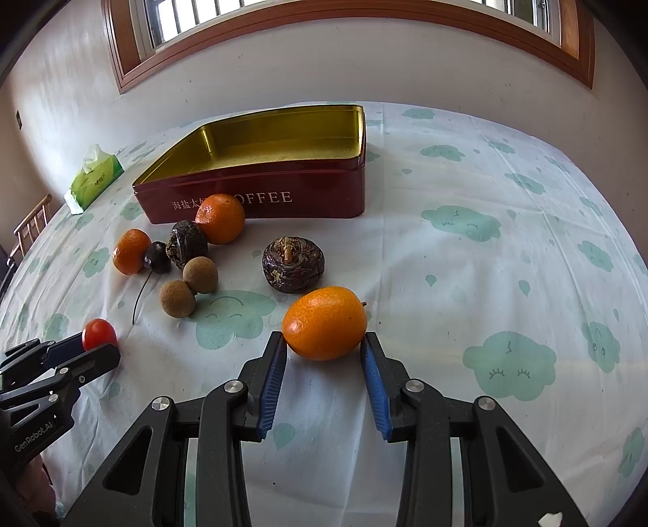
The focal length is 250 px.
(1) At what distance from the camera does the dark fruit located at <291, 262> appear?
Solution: 0.142 meters
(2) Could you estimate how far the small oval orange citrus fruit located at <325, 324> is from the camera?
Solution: 0.105 meters
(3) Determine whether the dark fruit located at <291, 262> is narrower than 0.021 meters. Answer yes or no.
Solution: no
